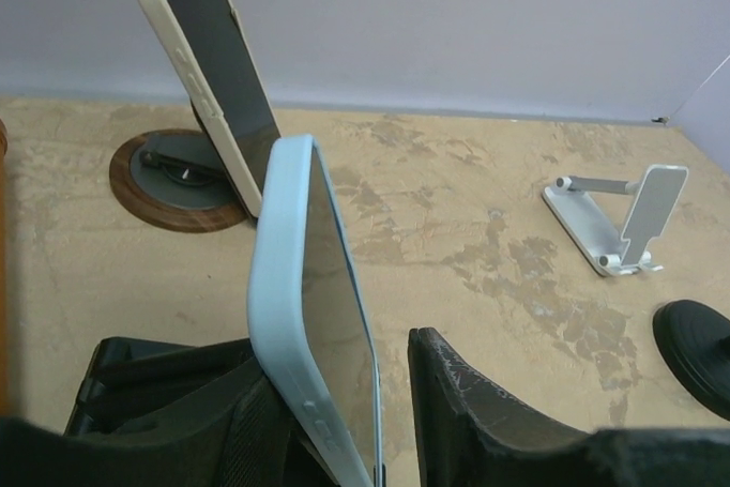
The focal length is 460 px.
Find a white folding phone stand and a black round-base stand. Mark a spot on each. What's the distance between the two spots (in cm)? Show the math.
White folding phone stand: pixel (614, 250), depth ≈ 43.7 cm
Black round-base stand: pixel (709, 350), depth ≈ 37.9 cm
Gap in the image plane ≈ 9.8 cm
Depth gap = 43.7 - 37.9 = 5.8 cm
Distance = sqrt(gap in the image plane^2 + depth gap^2) = sqrt(9.8^2 + 5.8^2) = 11.4 cm
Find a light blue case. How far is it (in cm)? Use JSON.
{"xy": [274, 288], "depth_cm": 9.4}
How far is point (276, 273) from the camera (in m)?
0.10
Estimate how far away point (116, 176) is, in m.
0.28
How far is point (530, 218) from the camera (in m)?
0.43
